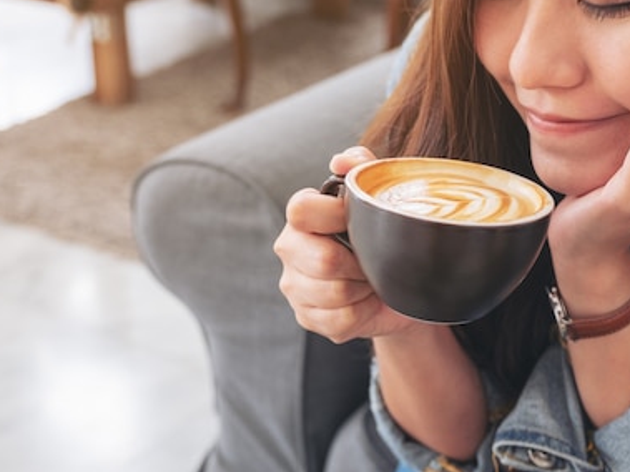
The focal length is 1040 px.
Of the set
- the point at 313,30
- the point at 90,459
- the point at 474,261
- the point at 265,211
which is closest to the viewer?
the point at 474,261

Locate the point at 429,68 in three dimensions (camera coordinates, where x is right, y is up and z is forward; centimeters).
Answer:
(9, 13, 82)

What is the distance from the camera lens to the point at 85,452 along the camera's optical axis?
5.44 ft

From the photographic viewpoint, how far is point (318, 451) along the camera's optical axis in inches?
42.8

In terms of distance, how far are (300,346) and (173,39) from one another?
2.83m

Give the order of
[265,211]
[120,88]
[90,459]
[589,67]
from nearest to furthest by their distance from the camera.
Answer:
[589,67], [265,211], [90,459], [120,88]

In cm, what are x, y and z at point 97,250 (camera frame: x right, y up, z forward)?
(-47, -3, 225)

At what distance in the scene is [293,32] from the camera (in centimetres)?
381

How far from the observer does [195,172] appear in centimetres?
105

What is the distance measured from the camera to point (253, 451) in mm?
1153

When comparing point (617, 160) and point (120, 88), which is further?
point (120, 88)

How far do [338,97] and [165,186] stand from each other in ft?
0.74

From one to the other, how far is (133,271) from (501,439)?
4.75 ft

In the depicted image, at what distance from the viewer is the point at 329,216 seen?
66cm

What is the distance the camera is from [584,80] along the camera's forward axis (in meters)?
0.69

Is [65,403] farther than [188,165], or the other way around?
[65,403]

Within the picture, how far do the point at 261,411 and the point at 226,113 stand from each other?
6.49 ft

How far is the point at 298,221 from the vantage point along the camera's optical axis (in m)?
0.66

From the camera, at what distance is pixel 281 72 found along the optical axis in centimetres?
338

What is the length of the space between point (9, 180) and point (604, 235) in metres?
2.08

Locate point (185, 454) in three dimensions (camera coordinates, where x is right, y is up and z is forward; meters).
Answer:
(-0.21, -0.35, 1.66)

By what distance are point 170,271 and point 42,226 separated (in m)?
1.32

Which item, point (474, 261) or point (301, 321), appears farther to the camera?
point (301, 321)
